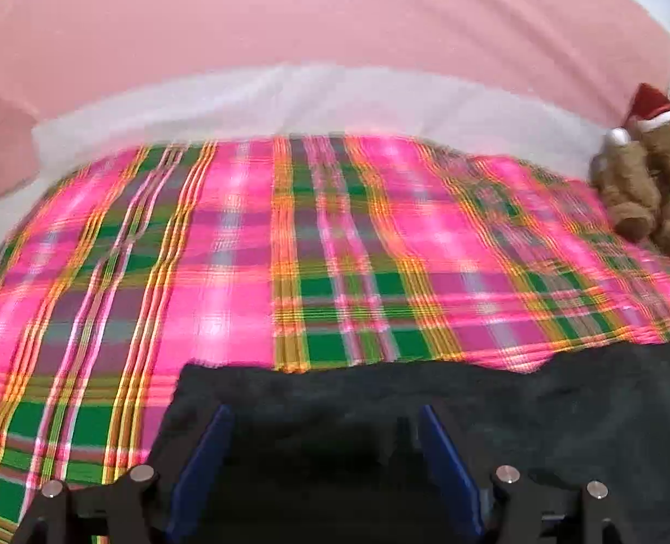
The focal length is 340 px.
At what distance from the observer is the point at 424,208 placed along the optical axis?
18.49 inches

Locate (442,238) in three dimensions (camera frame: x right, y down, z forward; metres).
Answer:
(0.140, -0.046, 0.422)

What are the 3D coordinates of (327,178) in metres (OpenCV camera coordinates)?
(-0.011, -0.143, 0.497)

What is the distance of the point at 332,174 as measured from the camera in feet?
1.666

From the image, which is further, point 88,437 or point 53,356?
point 53,356

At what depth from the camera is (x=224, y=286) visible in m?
0.319

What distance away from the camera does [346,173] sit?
0.518 metres

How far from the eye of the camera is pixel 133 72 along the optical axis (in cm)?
49.1

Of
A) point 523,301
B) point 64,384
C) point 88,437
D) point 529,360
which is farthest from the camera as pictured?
point 523,301

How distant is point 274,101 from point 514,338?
0.575 meters

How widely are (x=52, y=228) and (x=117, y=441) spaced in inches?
14.66

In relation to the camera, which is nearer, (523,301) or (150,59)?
(523,301)

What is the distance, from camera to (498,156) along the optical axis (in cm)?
68.4

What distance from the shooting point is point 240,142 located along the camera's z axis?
1.935ft

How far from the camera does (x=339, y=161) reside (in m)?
0.549

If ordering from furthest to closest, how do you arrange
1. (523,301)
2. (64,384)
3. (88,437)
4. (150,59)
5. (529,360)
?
(150,59)
(523,301)
(529,360)
(64,384)
(88,437)

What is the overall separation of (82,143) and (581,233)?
1047 mm

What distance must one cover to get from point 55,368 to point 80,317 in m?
0.063

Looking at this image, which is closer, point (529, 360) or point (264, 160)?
point (529, 360)

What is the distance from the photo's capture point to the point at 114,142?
569mm

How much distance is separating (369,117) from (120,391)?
631 millimetres

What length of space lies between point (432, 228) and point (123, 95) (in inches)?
25.13

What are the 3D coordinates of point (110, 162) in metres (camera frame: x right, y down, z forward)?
(-0.430, -0.230, 0.523)
